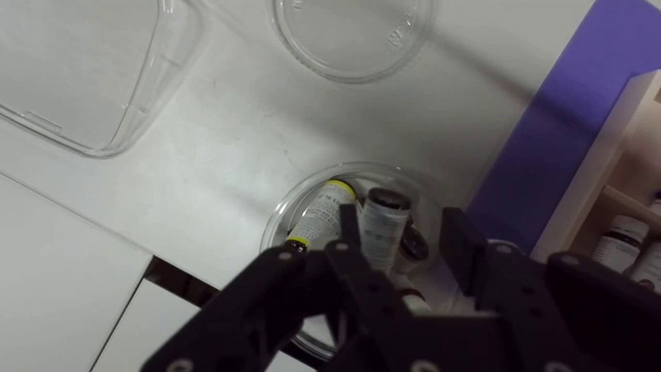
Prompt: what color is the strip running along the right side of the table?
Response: it's purple.

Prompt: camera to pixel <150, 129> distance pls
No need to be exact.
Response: approximately 28 centimeters

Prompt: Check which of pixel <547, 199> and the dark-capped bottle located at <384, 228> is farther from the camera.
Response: pixel <547, 199>

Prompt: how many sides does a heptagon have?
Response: a heptagon has seven sides.

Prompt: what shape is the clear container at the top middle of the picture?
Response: it's round.

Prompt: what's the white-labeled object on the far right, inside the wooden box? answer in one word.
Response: bottle

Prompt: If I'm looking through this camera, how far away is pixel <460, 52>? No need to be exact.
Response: approximately 28 centimeters

